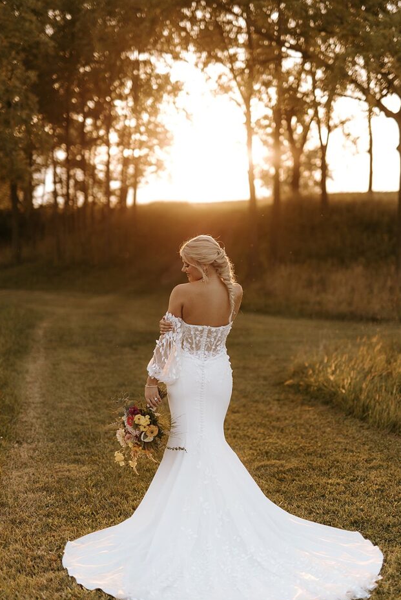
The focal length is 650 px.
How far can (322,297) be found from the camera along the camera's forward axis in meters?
23.5

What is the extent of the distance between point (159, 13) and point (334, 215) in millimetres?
14422

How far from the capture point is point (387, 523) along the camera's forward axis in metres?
6.32

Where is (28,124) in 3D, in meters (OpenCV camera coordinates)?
(-5.24, -5.33, 19.76)

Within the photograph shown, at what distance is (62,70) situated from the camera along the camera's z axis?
33453 millimetres

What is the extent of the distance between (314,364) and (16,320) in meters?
9.78

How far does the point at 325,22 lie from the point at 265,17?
9.73 ft

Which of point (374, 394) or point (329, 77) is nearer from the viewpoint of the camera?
point (374, 394)

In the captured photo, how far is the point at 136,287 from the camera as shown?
3060 cm

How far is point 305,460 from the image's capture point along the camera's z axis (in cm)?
840

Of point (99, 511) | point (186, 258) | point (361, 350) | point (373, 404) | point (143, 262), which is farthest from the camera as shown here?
point (143, 262)

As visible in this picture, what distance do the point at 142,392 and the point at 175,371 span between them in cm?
692

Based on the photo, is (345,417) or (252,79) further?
(252,79)

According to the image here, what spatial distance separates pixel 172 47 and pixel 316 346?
16.4 m

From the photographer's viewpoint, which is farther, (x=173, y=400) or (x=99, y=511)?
(x=99, y=511)

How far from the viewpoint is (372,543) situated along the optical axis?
5.81m

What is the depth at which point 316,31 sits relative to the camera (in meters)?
21.5

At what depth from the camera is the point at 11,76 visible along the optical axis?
68.1 feet

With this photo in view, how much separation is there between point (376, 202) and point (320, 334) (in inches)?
769

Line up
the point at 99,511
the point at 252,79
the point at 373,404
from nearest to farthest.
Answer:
the point at 99,511 < the point at 373,404 < the point at 252,79

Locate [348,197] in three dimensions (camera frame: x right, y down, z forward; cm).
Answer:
(889, -619, 3895)

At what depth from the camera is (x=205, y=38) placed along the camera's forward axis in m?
25.9

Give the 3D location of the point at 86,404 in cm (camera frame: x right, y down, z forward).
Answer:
(-197, 180, 1122)
